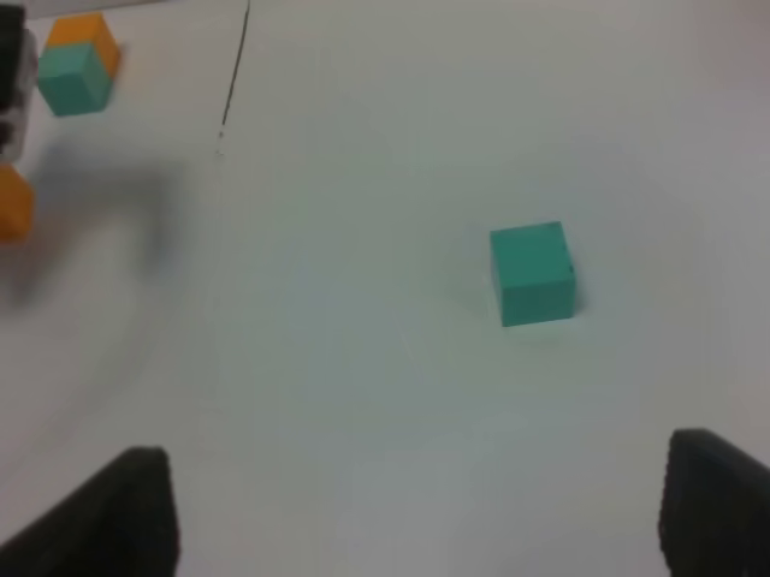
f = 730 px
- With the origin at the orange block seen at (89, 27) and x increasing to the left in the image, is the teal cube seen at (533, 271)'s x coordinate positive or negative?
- Negative.
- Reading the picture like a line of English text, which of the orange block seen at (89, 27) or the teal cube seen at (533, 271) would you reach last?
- The teal cube.
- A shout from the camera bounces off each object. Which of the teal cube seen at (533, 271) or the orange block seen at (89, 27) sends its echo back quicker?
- The teal cube.
